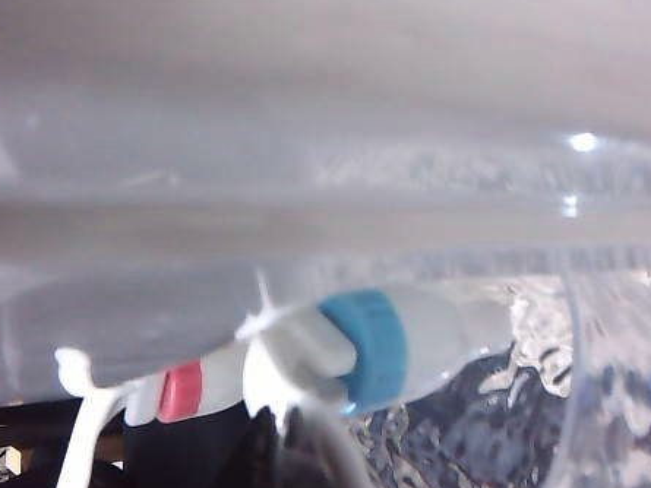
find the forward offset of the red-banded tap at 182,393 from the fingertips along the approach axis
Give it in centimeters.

Roughly 7.4 cm.

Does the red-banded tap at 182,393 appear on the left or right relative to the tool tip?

Left, as far as I can tell.

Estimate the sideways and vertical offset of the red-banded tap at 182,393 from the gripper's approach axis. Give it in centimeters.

It's 4.0 cm left and 8.9 cm down.

